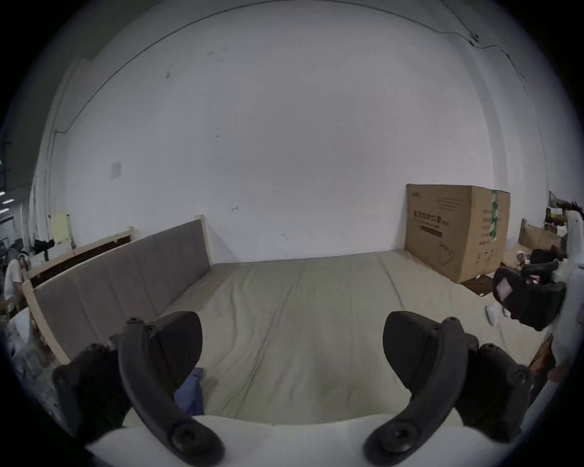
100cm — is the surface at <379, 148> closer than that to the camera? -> Yes
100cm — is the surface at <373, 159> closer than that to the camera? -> Yes
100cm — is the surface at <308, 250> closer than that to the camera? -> Yes
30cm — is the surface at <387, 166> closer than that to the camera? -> No
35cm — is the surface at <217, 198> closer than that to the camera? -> No
